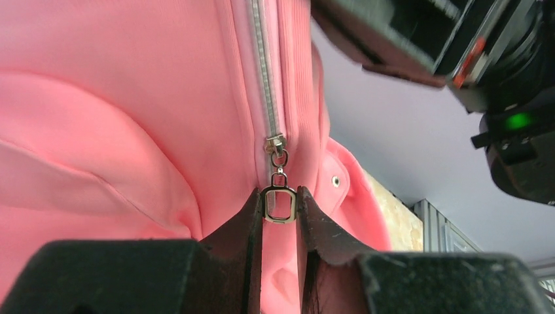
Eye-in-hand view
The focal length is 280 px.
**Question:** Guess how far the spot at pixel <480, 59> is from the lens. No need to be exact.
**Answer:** 0.12 metres

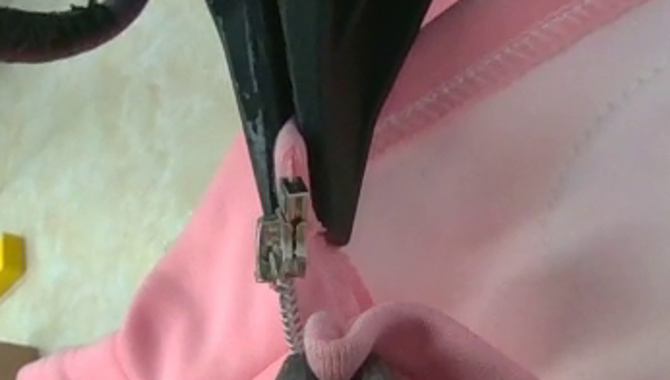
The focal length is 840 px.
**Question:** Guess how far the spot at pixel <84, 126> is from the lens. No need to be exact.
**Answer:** 0.47 metres

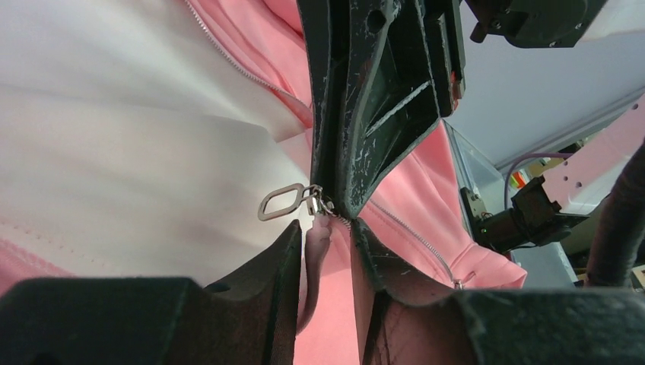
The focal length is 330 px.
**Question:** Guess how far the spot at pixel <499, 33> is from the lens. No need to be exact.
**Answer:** 0.22 metres

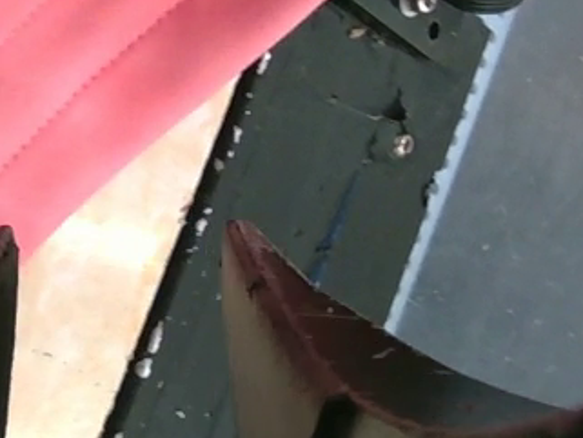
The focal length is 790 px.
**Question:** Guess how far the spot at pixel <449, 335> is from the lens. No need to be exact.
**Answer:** 0.37 metres

